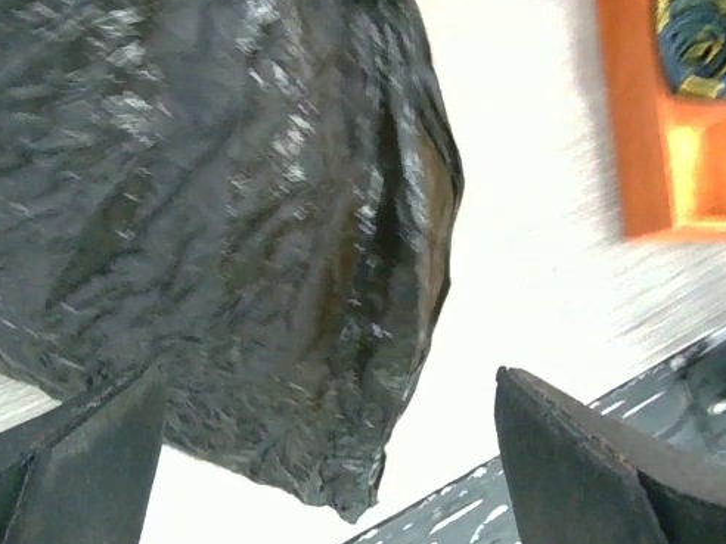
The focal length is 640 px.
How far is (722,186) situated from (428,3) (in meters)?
0.267

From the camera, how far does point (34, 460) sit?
3.37 inches

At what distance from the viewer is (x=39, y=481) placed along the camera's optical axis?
8.4 cm

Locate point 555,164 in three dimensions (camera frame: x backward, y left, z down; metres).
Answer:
(-0.470, -0.139, -0.077)

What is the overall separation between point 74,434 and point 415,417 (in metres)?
0.321

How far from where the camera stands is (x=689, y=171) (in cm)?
51.1

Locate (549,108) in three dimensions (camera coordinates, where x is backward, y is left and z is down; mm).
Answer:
(-475, -136, -119)

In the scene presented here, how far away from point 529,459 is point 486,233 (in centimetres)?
32.8

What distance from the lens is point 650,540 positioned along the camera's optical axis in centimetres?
7.6

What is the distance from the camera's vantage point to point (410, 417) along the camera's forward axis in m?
0.401

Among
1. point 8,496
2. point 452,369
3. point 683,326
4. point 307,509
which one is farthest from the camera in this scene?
point 683,326

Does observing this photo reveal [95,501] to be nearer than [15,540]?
No

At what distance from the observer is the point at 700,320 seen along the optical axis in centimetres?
49.7

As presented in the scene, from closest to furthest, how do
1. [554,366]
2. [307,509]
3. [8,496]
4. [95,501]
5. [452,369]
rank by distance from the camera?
[8,496], [95,501], [307,509], [452,369], [554,366]

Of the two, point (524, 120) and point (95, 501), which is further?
point (524, 120)

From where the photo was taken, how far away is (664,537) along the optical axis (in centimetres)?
7.3

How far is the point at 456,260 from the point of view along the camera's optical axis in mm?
429

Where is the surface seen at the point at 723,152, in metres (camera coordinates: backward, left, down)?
(-0.504, -0.278, -0.092)

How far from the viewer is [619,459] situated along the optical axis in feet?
0.293

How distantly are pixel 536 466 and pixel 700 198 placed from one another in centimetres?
46.4

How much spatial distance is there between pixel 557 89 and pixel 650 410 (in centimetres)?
24.5

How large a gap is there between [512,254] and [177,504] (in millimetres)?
269

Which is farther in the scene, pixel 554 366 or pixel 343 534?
pixel 554 366
